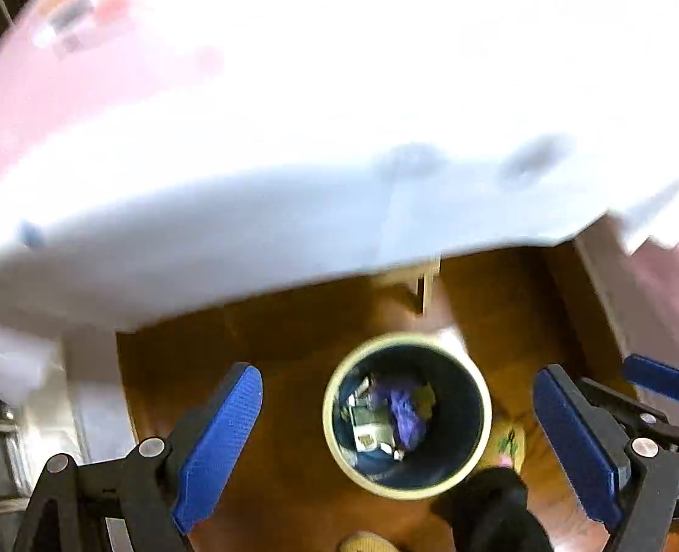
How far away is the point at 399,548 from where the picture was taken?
60.4 centimetres

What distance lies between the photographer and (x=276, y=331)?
0.762 meters

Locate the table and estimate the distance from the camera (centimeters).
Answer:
[283,108], 16.2 centimeters

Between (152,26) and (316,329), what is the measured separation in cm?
64.0

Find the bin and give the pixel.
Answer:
(341, 455)

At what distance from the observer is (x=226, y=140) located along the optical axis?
0.511 ft

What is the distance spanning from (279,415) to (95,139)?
642 mm

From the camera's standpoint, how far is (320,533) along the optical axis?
616mm

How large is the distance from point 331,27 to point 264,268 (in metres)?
0.148

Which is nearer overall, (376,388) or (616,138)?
(616,138)

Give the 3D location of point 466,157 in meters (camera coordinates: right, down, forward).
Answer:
(0.060, -0.057, 0.168)

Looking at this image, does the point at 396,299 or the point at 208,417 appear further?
the point at 396,299

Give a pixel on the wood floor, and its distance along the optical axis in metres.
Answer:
(271, 513), 0.630 metres

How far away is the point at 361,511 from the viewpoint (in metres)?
0.634

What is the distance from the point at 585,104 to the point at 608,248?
409 millimetres

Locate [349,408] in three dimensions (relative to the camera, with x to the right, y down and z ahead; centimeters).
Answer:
(1.4, 22.5, 61.8)

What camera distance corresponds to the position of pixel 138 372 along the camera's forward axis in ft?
2.359

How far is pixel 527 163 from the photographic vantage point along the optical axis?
18.1 cm

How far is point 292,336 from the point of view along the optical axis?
76.0cm

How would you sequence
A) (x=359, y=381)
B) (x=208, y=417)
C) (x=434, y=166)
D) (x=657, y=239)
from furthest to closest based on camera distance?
(x=359, y=381)
(x=657, y=239)
(x=434, y=166)
(x=208, y=417)
